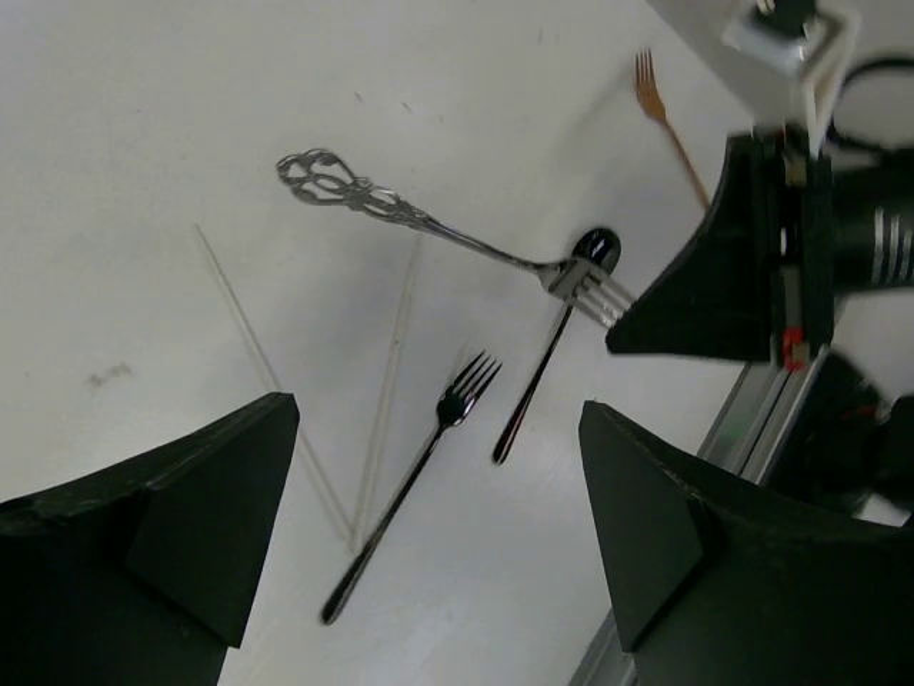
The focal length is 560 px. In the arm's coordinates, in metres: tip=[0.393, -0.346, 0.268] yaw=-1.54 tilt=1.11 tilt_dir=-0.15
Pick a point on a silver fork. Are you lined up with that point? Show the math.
Silver fork: pixel (464, 392)
Spot straight below the gripper: (325, 438)
Error right in the picture ~ 0.098 m
Error up in the picture ~ 0.035 m
Picture right, in the arm's axes = (cos(yaw), sin(yaw)) = (cos(-1.54), sin(-1.54)) = (0.031, -1.000)
Picture up, in the arm's axes = (-sin(yaw), cos(yaw)) = (1.000, 0.031)
Move = error right * picture right + error up * picture up = 0.098 * (0.031, -1.000) + 0.035 * (1.000, 0.031) = (0.038, -0.097) m
New position = tip + move = (0.393, -0.346) + (0.038, -0.097) = (0.431, -0.443) m
Length of the move = sqrt(0.038**2 + (-0.097)**2) = 0.104 m
Lined up (within 0.02 m)? 0.104 >= 0.02, so no
